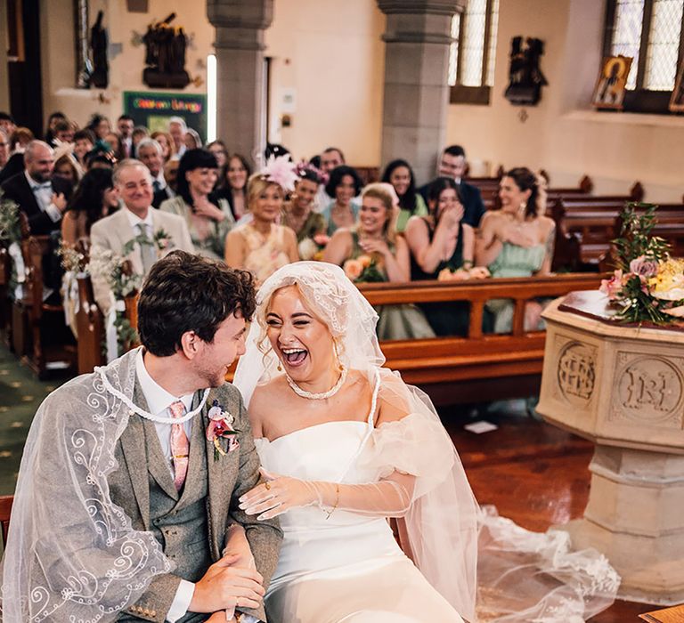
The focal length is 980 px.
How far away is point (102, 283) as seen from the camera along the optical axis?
208 inches

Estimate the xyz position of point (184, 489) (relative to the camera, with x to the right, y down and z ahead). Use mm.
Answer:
(-363, 411, 2262)

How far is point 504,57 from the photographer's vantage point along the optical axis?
14.5 meters

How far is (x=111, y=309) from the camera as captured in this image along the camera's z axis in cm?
517

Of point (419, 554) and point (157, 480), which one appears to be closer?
point (157, 480)

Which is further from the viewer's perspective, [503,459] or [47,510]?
[503,459]

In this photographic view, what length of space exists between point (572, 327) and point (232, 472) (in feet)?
6.70

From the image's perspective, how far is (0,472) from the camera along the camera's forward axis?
4863mm

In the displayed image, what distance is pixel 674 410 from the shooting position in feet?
12.4

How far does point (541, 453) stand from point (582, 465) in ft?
0.81

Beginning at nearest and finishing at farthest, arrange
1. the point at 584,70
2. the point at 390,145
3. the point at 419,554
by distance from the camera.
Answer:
the point at 419,554 < the point at 390,145 < the point at 584,70

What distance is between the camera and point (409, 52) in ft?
28.7

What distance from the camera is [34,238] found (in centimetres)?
657

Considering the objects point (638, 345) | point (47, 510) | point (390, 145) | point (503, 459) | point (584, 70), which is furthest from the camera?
point (584, 70)

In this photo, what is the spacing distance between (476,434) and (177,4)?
11282 mm

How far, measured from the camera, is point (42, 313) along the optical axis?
6621 millimetres

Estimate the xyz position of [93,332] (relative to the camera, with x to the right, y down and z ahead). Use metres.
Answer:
(-1.37, 0.12, 5.42)

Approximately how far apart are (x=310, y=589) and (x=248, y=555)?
0.30 metres

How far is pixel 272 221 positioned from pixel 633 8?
875 cm

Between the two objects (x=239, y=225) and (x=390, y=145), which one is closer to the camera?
(x=239, y=225)

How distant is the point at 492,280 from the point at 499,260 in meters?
0.55

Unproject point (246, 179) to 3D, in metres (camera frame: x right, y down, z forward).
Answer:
(-0.74, -1.02, 7.53)

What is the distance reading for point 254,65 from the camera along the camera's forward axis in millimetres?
10672
